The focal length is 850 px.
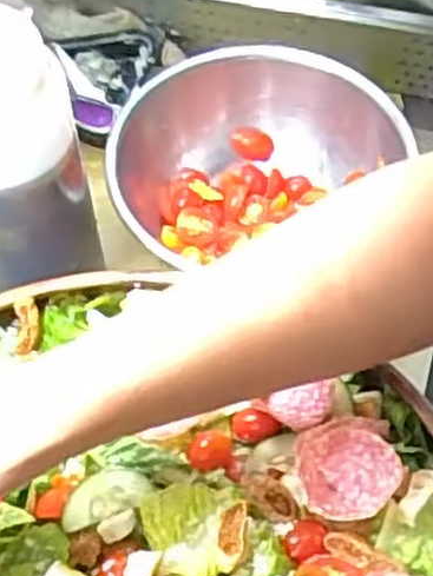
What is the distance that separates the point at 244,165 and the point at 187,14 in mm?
132

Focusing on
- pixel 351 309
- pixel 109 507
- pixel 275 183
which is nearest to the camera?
pixel 351 309

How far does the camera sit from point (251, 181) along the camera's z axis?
62.3 centimetres

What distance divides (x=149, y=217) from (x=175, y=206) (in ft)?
0.081

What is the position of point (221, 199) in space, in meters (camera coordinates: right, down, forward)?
(0.004, -0.063, 0.616)

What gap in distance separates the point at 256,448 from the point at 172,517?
0.065 meters

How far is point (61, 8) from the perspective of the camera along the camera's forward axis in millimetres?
692

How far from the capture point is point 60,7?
0.689 metres

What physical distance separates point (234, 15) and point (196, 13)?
0.030 m

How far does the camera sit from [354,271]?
0.347 metres

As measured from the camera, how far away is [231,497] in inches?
16.45

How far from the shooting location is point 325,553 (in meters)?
0.402

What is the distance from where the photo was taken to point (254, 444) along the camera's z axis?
450 millimetres

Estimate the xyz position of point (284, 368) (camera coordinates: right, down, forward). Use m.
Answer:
(0.029, 0.034, 0.359)

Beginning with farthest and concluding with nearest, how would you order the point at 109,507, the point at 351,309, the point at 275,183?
the point at 275,183, the point at 109,507, the point at 351,309

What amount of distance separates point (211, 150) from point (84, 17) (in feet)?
0.538

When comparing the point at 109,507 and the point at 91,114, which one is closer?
the point at 109,507

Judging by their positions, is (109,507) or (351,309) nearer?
(351,309)

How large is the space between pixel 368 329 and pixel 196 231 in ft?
0.811

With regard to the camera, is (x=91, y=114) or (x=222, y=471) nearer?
(x=222, y=471)

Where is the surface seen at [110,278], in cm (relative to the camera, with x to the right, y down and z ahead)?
(-5.7, -0.5, 47.3)

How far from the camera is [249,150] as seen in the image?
2.079 feet

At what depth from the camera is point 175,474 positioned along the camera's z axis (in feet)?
1.354
